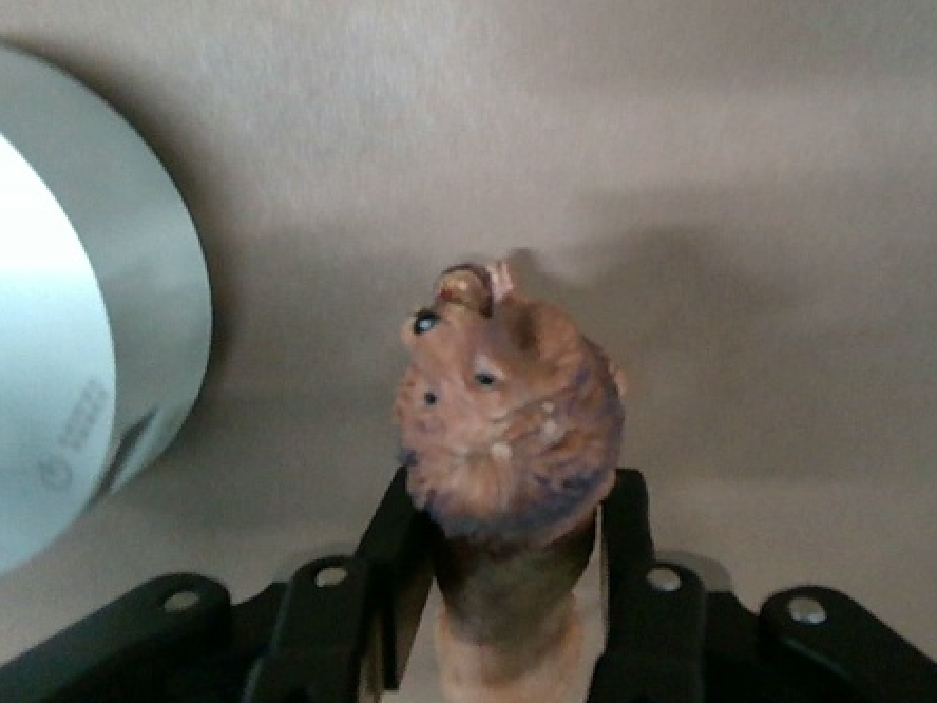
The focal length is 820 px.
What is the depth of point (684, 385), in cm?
18.5
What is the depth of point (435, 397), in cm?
10.9
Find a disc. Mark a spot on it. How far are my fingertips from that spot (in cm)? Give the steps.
Where the fingertips would meet: pixel (516, 548), depth ≈ 16.4 cm
Disc: pixel (34, 359), depth ≈ 16.1 cm
Ahead = object depth - fingertip depth = 16.1 - 16.4 = -0.3 cm
Right of the fingertips ≈ -9.6 cm
Down from the fingertips ≈ -3.8 cm
Total distance = sqrt(ahead^2 + right^2 + down^2) = sqrt((-0.3)^2 + (-9.6)^2 + (-3.8)^2) = 10.3 cm
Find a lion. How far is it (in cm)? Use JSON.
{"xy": [503, 452], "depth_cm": 10.7}
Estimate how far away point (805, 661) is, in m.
0.101
